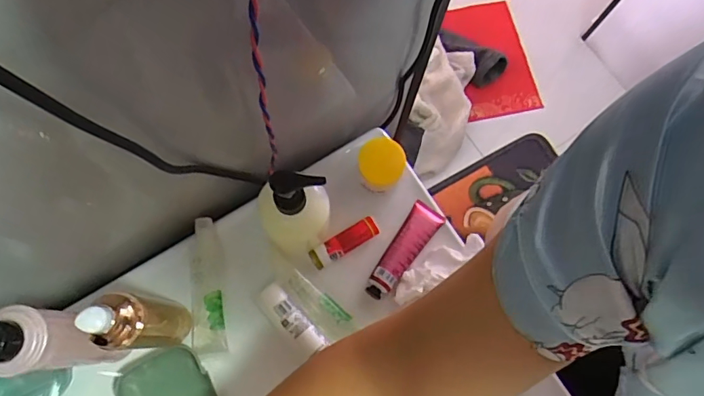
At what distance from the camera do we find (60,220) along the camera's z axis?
1.439ft

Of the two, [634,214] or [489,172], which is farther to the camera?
[489,172]

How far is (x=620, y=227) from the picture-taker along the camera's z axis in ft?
0.706

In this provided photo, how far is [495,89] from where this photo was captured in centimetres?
158.8

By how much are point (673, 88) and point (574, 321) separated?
0.381ft

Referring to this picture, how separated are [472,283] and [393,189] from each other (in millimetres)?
205

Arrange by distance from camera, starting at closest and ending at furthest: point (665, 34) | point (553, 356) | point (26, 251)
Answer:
point (553, 356)
point (26, 251)
point (665, 34)

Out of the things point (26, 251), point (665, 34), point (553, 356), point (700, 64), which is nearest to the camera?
point (700, 64)

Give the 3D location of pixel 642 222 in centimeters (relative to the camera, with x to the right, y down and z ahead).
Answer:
(12.4, 1.1, 20.6)

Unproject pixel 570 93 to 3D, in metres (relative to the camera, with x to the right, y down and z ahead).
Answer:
(0.705, -0.339, 1.560)

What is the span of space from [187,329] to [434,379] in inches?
10.44

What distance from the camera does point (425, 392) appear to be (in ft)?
1.035

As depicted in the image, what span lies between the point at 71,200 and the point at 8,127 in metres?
0.092

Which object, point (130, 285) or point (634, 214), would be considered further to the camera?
point (130, 285)

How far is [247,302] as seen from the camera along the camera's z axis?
0.469m

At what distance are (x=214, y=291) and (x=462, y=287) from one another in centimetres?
25.9

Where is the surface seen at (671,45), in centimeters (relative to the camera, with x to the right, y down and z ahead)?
(97.3, -46.6, 147.2)

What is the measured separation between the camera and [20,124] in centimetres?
36.9

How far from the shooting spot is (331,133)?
0.552 metres

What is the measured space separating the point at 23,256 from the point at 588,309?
0.448 meters

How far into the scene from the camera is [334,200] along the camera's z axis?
0.482m

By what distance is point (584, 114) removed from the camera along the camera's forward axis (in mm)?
1550

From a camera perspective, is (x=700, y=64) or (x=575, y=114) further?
(x=575, y=114)
